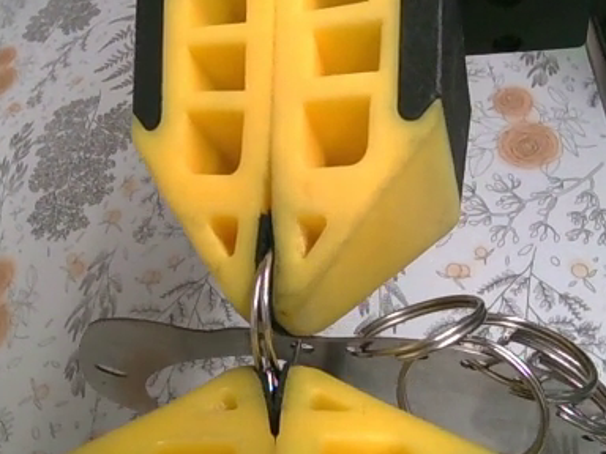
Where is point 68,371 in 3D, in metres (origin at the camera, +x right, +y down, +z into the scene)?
(-0.152, 0.094, 0.398)

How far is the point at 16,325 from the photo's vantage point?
0.426 meters

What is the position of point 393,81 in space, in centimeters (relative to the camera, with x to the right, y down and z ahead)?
(1.3, -2.1, 8.7)

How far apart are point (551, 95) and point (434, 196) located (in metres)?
0.382

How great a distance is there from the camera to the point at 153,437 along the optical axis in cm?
7.3

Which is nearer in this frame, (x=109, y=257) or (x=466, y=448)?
(x=466, y=448)

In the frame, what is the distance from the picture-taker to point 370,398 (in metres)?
0.084

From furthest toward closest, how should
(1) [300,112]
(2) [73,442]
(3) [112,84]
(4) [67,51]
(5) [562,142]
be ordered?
(4) [67,51], (3) [112,84], (5) [562,142], (2) [73,442], (1) [300,112]

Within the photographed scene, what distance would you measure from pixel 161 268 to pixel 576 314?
260mm

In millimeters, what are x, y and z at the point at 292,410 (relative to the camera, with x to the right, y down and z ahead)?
(-1, 23, 79)

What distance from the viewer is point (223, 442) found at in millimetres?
73

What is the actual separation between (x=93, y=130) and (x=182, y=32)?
1.494 ft

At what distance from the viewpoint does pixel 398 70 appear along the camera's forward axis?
0.087 meters

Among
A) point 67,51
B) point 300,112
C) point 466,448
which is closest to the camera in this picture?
point 466,448

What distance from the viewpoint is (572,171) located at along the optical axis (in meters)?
0.401

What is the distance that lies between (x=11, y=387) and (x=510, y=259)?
1.073 feet

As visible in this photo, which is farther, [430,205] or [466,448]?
[430,205]

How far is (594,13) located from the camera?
0.456 m

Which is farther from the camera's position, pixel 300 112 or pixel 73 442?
pixel 73 442

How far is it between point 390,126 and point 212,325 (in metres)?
0.324

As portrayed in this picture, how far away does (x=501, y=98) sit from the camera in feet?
1.461

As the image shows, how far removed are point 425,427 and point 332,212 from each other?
31 millimetres

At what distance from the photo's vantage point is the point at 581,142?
411mm
